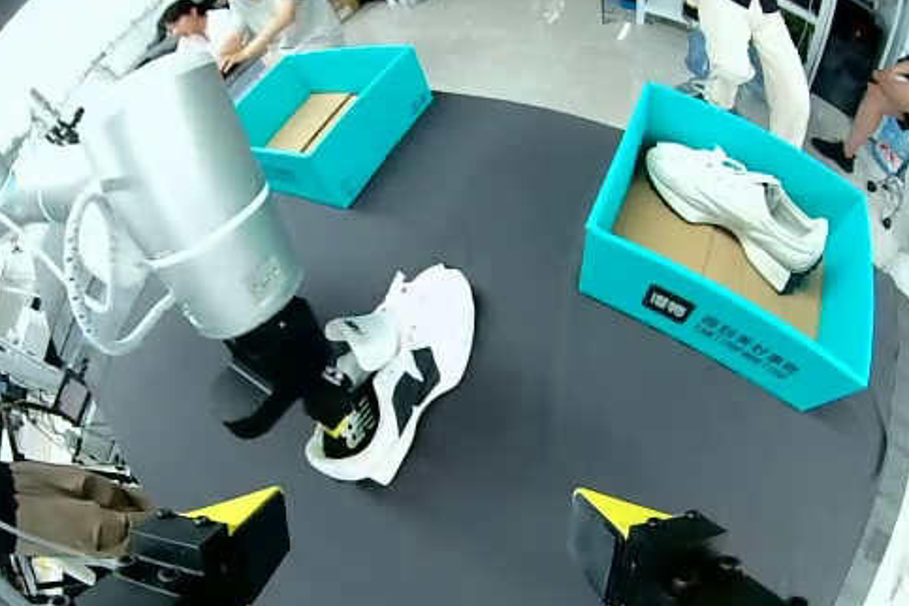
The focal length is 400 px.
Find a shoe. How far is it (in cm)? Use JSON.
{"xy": [431, 311], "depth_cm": 47.1}
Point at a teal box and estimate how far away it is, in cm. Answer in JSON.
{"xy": [382, 76], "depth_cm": 52.9}
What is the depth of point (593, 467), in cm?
41.4
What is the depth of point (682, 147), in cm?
42.0
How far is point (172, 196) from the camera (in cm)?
17.3
